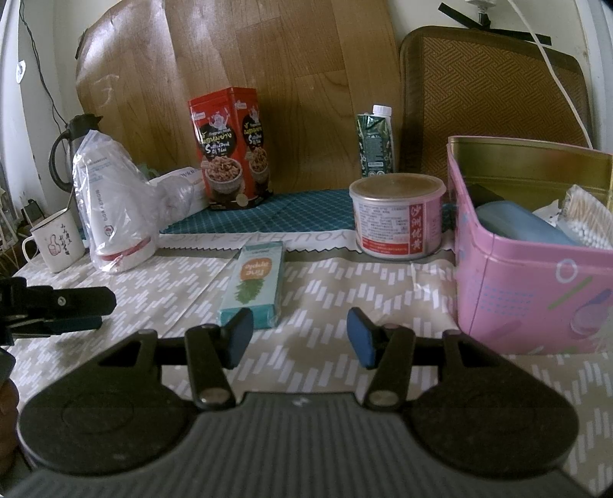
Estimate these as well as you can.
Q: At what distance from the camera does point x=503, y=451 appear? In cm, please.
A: 3.3
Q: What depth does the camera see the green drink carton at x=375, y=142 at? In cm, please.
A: 35.8
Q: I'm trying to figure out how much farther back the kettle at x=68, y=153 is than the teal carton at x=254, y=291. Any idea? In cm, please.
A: 22.6
